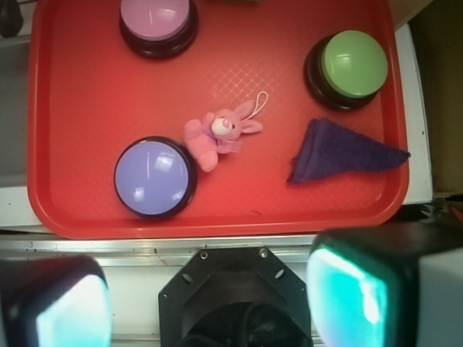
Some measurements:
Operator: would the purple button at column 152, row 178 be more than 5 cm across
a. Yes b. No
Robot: a
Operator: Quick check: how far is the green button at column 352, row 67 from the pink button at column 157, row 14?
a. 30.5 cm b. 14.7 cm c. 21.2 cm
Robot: c
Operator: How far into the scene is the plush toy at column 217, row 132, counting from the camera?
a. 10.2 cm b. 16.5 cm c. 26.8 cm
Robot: c
